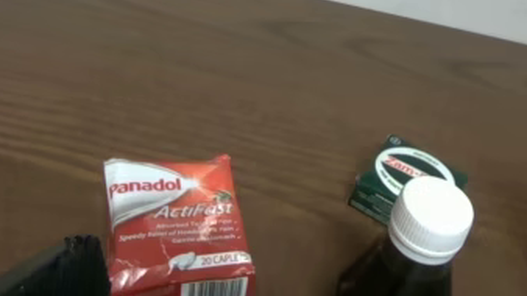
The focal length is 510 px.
1. Give the depth of the small green box near 404,162 relative to the camera.
The image puts the small green box near 404,162 at a depth of 34.9 cm.
2. Would you mind estimating how wide the white cap near 432,209 is?
From the image, the width of the white cap near 432,209 is estimated at 2.9 cm.
3. How far is the white cap near 432,209 from where the picture was taken?
The range from the camera to the white cap near 432,209 is 19.5 cm.
4. What distance separates the small green box near 404,162 from the white cap near 432,209?
The estimated distance from the white cap near 432,209 to the small green box near 404,162 is 15.5 cm.
